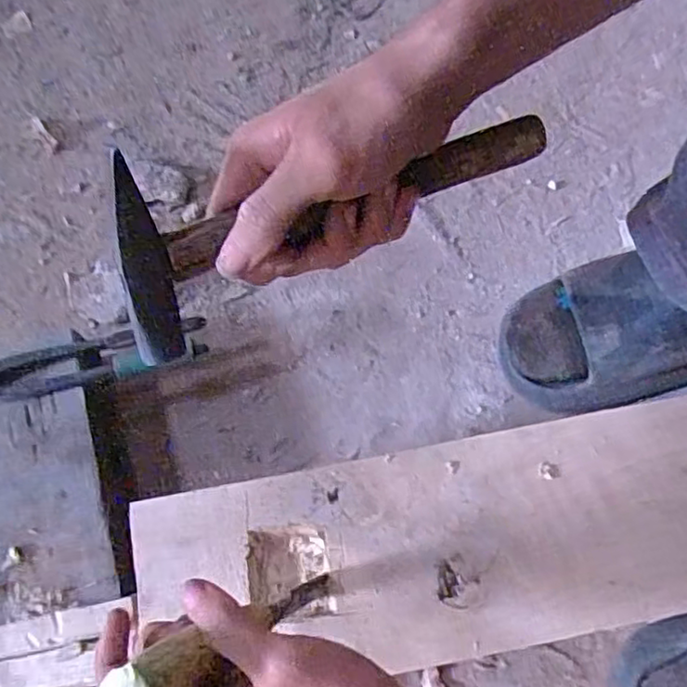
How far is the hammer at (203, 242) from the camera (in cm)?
30.2
